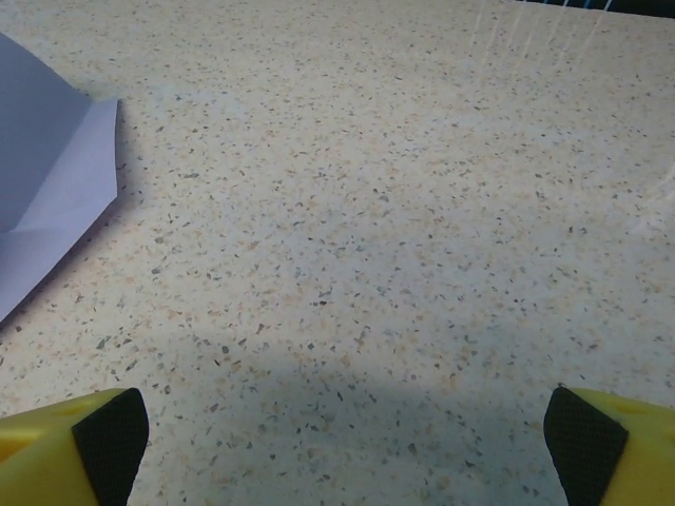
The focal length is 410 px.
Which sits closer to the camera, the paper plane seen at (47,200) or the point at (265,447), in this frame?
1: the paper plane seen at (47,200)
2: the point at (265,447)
2

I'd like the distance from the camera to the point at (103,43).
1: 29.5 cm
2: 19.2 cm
1

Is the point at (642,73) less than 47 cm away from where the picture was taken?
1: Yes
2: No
1

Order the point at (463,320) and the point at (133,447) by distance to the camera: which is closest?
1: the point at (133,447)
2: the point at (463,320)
1

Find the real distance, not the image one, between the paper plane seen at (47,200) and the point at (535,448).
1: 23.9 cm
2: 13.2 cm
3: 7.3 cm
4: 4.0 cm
1

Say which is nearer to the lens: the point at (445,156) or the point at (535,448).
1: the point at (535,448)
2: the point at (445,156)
1

